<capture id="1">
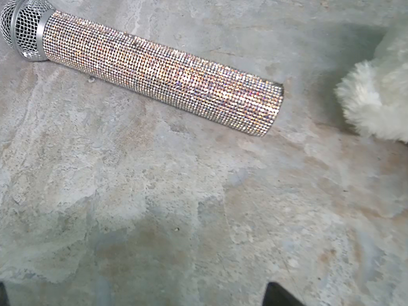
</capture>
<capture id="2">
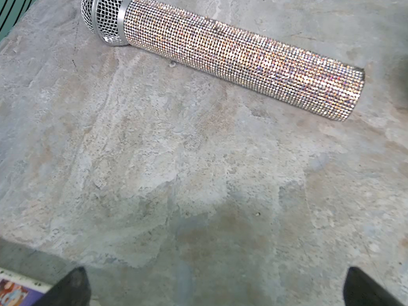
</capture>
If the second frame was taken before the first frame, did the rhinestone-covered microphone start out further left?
no
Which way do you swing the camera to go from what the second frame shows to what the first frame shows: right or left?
right
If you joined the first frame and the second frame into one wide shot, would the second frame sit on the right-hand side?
no
